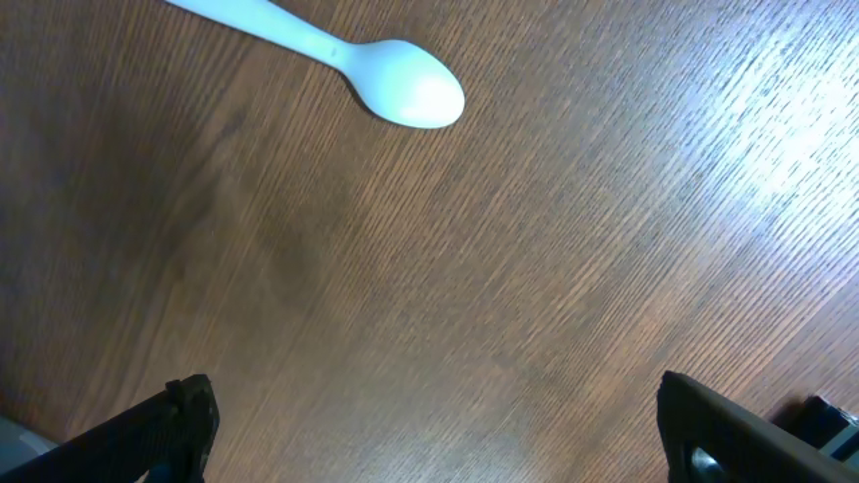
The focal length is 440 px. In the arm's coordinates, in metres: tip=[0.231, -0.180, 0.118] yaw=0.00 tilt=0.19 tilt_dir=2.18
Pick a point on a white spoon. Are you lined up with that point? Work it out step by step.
White spoon: at (404, 82)
Where the gripper would land: (455, 241)
Gap right in the image ~ -0.023 m
Gap up in the image ~ 0.074 m
Image right, in the arm's axes = (cos(yaw), sin(yaw)) = (cos(0.00), sin(0.00)) = (1.000, 0.000)
Image up, in the arm's axes = (-sin(yaw), cos(yaw)) = (0.000, 1.000)
Move = gap right * image right + gap up * image up = -0.023 * (1.000, 0.000) + 0.074 * (0.000, 1.000) = (-0.023, 0.074) m
Target = tip + move = (0.231, -0.180) + (-0.023, 0.074) = (0.208, -0.106) m
Length of the move = sqrt((-0.023)**2 + 0.074**2) = 0.077 m
Lined up (within 0.02 m)? 0.077 >= 0.02, so no
